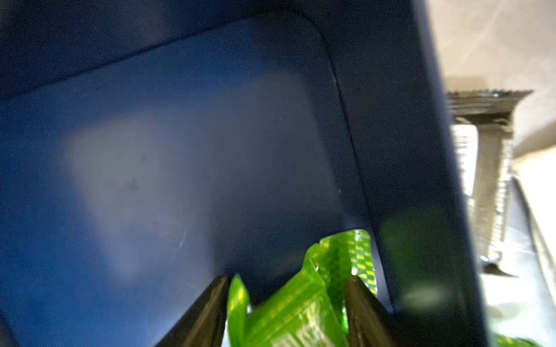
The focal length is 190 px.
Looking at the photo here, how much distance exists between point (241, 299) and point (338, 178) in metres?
0.07

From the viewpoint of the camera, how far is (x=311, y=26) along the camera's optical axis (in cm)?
8.6

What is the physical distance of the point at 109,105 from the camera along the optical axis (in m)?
0.09

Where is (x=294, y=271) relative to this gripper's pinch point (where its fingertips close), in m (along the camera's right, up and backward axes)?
(0.005, 0.005, -0.003)

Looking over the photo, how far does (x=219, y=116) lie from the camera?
0.09 metres

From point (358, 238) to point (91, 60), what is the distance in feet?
0.46

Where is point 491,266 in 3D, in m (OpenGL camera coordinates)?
(0.110, -0.045, -0.102)

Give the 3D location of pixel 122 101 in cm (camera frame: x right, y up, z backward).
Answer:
(-7.1, 3.1, -8.7)

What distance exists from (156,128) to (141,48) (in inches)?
1.25

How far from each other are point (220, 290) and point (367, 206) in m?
0.08

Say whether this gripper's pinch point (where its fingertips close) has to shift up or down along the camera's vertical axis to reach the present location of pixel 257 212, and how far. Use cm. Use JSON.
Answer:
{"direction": "up", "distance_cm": 3.3}

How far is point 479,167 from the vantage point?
0.314 feet

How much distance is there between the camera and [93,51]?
8.1 centimetres

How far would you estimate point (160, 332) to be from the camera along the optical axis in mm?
100

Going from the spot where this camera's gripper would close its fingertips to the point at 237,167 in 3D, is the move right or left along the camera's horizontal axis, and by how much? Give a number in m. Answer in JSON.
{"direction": "left", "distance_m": 0.022}

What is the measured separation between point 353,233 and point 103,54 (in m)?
0.13

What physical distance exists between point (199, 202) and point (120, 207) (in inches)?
1.48

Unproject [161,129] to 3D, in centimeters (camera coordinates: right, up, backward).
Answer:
(-5.5, 1.9, -8.8)

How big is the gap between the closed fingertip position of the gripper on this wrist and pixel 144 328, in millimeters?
75

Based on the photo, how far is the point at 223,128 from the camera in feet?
0.29

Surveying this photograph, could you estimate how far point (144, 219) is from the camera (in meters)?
0.09

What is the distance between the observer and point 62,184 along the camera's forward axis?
90mm
